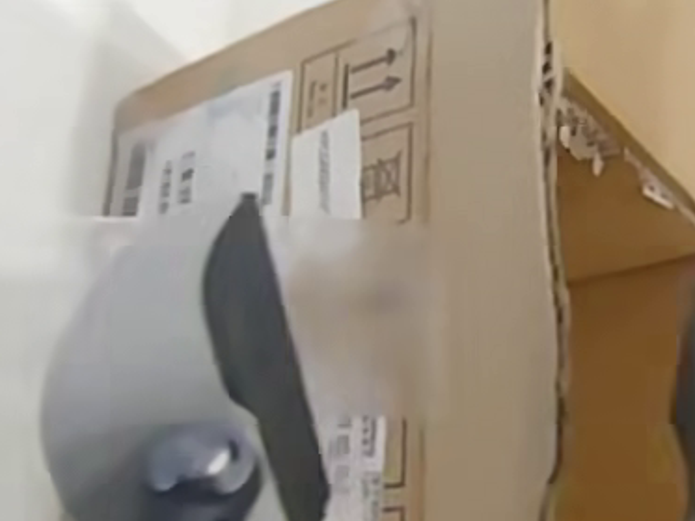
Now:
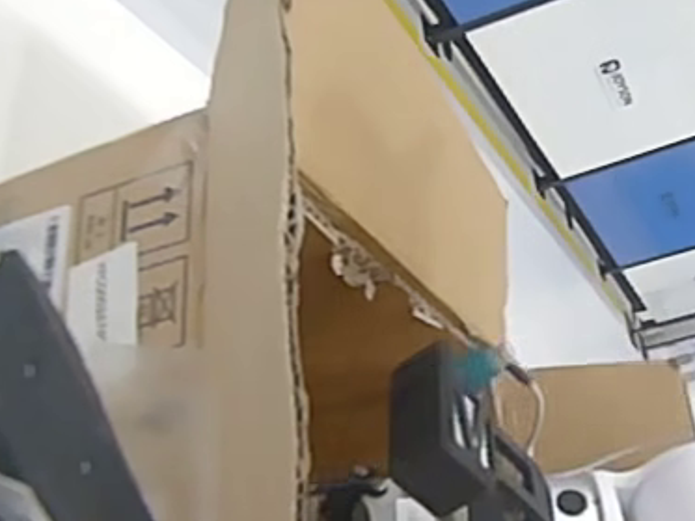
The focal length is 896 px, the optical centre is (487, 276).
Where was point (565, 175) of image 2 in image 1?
out of view
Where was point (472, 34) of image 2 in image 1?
out of view
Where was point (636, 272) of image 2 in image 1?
out of view
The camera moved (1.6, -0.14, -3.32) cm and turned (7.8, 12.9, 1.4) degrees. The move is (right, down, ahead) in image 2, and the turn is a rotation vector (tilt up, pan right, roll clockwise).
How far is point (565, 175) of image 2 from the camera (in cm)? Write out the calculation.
Same point in image 1: out of view, so can't triangulate
Estimated depth ≈ 424.1 cm
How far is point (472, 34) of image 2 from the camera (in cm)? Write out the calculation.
Same point in image 1: out of view, so can't triangulate
Estimated depth ≈ 339.2 cm
